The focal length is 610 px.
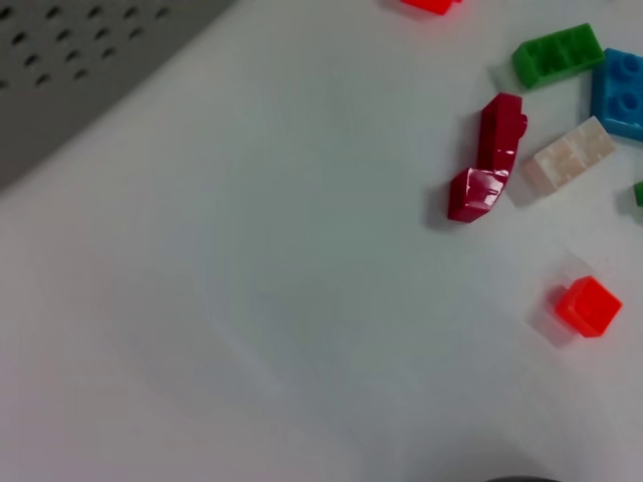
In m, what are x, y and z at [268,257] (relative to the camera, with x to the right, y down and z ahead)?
(-0.016, 0.004, 0.211)

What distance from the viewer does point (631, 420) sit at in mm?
221

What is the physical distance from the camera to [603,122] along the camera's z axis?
237 mm

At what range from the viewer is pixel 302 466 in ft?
0.650

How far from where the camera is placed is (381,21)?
23.8 cm

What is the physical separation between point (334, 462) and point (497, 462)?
0.056 m

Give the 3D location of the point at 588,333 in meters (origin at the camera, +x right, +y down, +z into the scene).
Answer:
(0.096, 0.031, 0.218)

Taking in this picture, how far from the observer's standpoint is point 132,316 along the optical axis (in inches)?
7.85

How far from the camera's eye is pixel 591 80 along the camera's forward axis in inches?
9.73

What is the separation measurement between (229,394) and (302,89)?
0.112 m

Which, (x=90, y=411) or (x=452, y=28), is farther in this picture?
(x=452, y=28)

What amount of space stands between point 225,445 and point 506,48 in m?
0.183

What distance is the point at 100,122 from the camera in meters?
0.209

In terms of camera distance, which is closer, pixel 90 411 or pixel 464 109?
pixel 90 411

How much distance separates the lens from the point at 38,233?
200 millimetres

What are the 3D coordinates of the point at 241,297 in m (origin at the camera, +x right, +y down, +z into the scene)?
(-0.025, 0.018, 0.206)

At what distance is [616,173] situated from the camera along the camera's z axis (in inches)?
9.51

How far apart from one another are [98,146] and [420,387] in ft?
0.449

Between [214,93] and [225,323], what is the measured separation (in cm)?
8.3

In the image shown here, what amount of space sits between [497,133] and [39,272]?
6.38 inches
